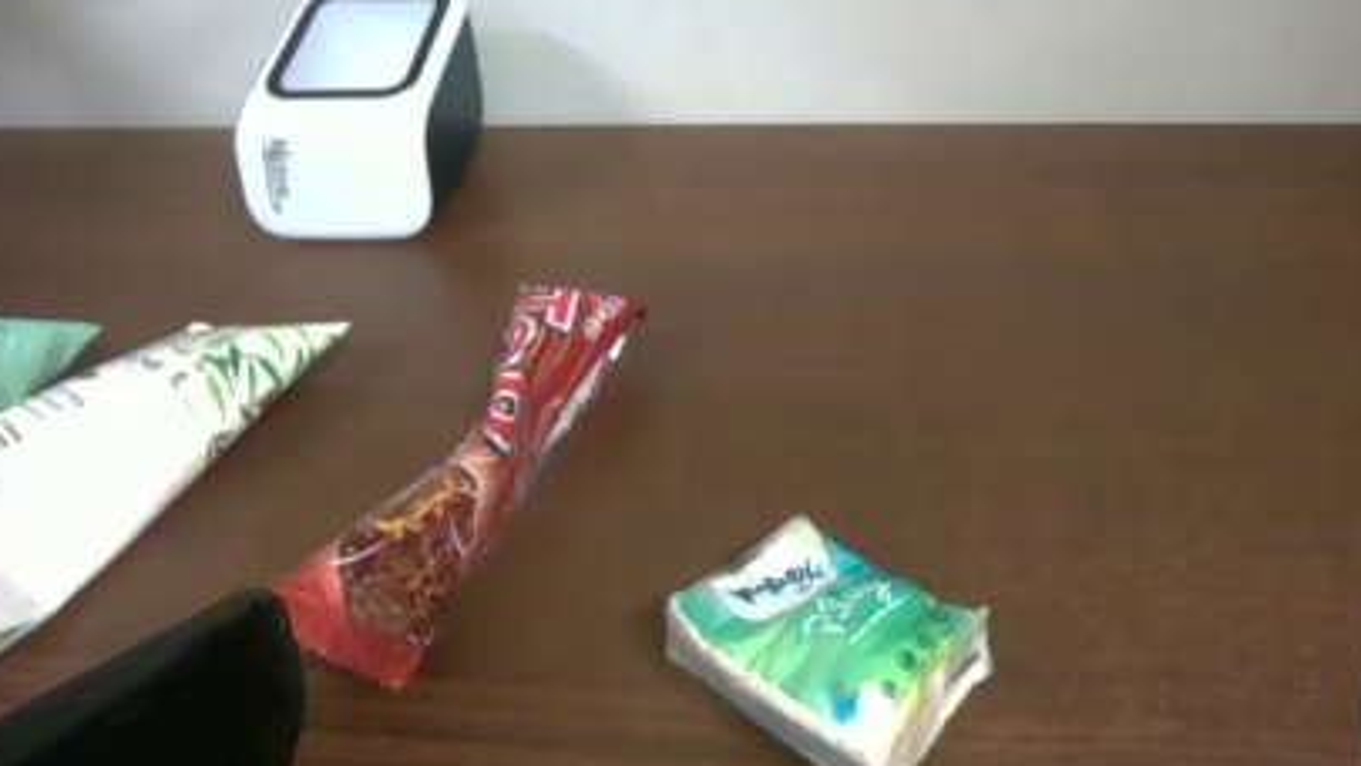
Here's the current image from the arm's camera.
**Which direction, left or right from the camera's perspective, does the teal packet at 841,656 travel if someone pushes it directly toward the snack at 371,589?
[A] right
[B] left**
[B] left

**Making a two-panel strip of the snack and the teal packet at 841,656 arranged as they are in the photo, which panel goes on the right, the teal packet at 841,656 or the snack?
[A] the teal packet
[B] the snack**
[A] the teal packet

